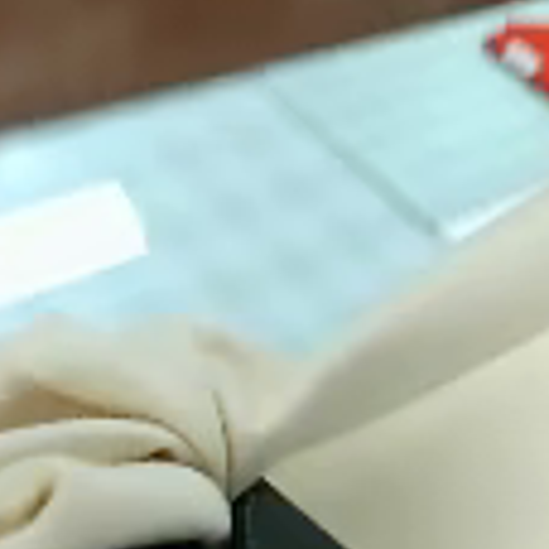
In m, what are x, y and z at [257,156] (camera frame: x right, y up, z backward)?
(-0.015, 0.106, -1.044)

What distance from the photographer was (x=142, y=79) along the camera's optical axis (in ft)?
3.490

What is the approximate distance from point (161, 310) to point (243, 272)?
90 mm

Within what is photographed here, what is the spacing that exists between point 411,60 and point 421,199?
0.227 metres

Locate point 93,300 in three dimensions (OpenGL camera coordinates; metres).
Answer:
(-0.134, -0.020, -0.855)

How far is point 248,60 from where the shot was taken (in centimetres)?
114.2

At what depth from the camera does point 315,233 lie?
0.997 m

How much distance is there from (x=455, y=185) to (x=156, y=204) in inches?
12.47

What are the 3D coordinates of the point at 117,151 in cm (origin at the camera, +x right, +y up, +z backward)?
(-13.3, 10.4, -98.6)

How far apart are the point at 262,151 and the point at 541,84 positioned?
0.403 m

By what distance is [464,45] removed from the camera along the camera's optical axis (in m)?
1.303

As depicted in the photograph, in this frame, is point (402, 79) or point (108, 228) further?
point (402, 79)

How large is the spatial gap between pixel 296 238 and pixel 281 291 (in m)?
0.070

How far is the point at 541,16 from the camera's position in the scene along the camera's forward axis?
141.1 cm

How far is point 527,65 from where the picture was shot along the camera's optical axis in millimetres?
1312

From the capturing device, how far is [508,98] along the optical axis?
126.4 cm

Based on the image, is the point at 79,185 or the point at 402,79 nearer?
the point at 79,185

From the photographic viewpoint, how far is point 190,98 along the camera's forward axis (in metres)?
1.069

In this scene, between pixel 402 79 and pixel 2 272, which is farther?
pixel 402 79

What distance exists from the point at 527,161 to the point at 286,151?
0.905 ft

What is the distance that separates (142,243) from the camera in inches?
36.02
